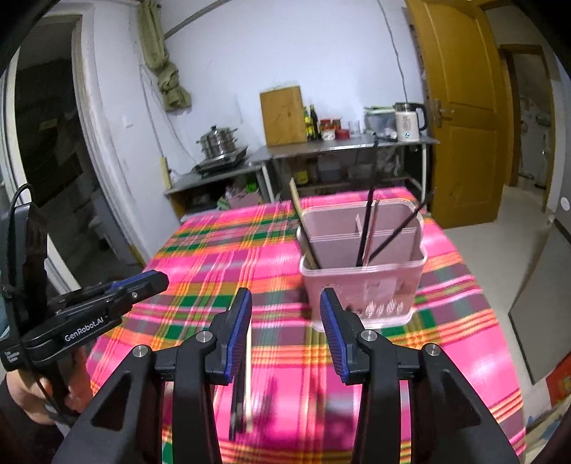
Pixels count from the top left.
Operator: If I'm looking through this camera, how far away is the pink divided utensil holder at (363, 281)? I need it in centimeters. Return JSON.
Robot: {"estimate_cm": 23}
Operator: In this image, which is closer: the surface at (151, 167) or the surface at (231, 412)? Return JSON.
Robot: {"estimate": "surface at (231, 412)"}
Operator: Is the distance from the camera to the surface at (283, 295) smaller than the distance from the camera to the surface at (171, 99)? Return JSON.
Robot: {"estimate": true}
Operator: Let me know whether the steel counter at (342, 142) is farther from the camera than 71cm. Return JSON.
Robot: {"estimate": true}
Operator: Looking at this photo, what's the depth of the surface at (238, 114)? I need it in centimeters. Return JSON.
Robot: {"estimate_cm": 150}
